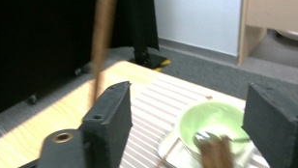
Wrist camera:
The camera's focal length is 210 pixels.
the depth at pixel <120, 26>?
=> approximately 1729 millimeters
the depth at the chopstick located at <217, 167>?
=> approximately 140 millimeters
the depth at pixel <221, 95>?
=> approximately 482 millimeters
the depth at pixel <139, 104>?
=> approximately 513 millimeters
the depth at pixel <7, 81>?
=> approximately 1378 millimeters
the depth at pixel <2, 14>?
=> approximately 1206 millimeters
